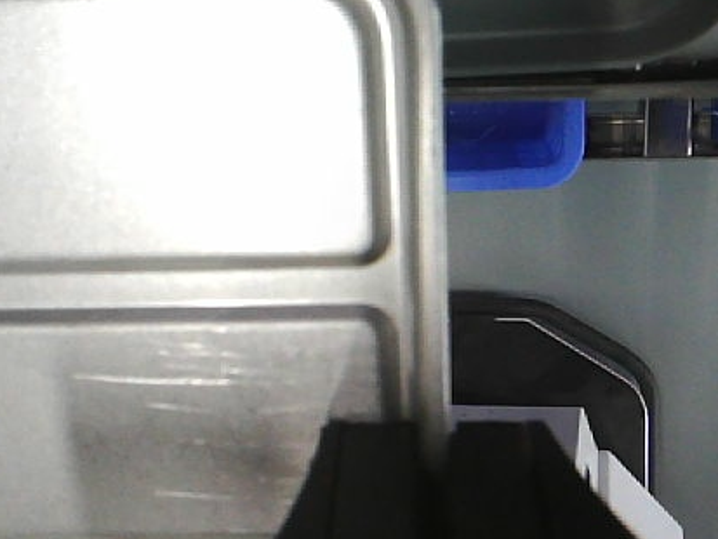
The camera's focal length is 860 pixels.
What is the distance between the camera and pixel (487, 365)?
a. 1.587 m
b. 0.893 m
b
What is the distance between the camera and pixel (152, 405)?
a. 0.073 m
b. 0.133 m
b
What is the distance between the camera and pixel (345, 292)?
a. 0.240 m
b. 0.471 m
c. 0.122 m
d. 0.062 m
c
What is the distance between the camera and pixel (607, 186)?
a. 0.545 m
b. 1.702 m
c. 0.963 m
c
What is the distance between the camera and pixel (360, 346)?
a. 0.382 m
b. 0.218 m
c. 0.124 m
c
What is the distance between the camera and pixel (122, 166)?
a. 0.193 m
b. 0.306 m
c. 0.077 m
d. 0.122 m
d
